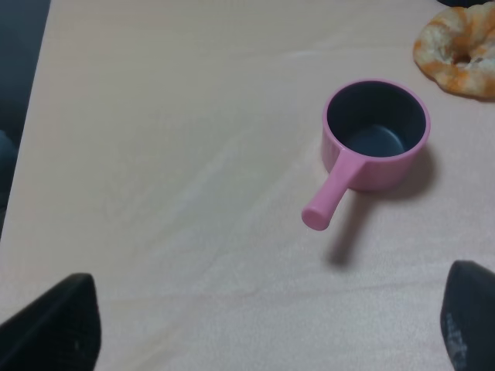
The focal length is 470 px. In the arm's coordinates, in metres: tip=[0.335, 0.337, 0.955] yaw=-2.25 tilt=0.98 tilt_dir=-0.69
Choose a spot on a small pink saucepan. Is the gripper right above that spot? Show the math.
Small pink saucepan: pixel (377, 135)
Going straight down, the gripper lands: below the picture
Offset right in the picture ≈ 0.119 m
Offset up in the picture ≈ 0.239 m
Picture right, in the arm's axes = (cos(yaw), sin(yaw)) = (cos(-2.25), sin(-2.25)) = (-0.628, -0.778)
Picture up, in the arm's axes = (-sin(yaw), cos(yaw)) = (0.778, -0.628)
Move = offset right × picture right + offset up × picture up = 0.119 × (-0.628, -0.778) + 0.239 × (0.778, -0.628) = (0.111, -0.243) m
New position = tip + move = (0.335, 0.337) + (0.111, -0.243) = (0.446, 0.094) m
Distance to move = √(0.111² + (-0.243)²) = 0.267 m
Lined up (within 0.02 m)? 0.267 ≥ 0.02, so no
